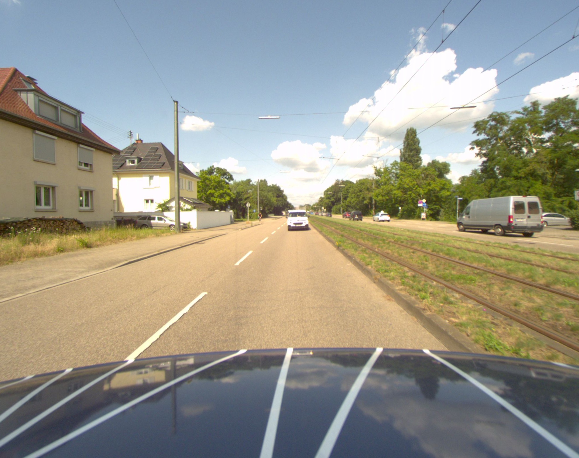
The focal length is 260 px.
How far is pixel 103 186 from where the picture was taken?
69.8 ft

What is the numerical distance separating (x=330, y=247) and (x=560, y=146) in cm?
4189

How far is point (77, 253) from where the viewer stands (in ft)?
38.0

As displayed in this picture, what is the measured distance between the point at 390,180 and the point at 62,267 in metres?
55.1

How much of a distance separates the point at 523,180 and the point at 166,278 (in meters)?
44.9

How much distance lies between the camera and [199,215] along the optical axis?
27.4 metres

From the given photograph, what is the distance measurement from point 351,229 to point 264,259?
468 inches

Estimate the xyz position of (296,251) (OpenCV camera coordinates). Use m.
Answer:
(0.28, 0.91, 11.16)

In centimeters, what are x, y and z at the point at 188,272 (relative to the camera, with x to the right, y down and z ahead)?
(-302, 129, 804)

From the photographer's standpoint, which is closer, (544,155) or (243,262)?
(243,262)

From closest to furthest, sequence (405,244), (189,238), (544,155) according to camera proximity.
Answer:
1. (405,244)
2. (189,238)
3. (544,155)

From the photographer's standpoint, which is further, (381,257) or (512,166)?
(512,166)

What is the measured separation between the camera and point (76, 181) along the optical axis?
61.1 ft

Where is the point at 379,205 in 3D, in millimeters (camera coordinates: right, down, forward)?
(24341, -6493, 70821)

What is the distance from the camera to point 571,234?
17.0m

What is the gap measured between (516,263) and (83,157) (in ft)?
82.3

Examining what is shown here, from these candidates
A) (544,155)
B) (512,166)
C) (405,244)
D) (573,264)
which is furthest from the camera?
(512,166)

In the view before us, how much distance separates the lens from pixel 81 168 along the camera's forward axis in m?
19.2

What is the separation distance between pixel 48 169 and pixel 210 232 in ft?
37.6

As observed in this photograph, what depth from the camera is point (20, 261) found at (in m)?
9.40

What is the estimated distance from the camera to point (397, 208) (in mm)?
57436

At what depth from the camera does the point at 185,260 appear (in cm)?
1017

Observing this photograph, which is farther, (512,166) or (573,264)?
(512,166)
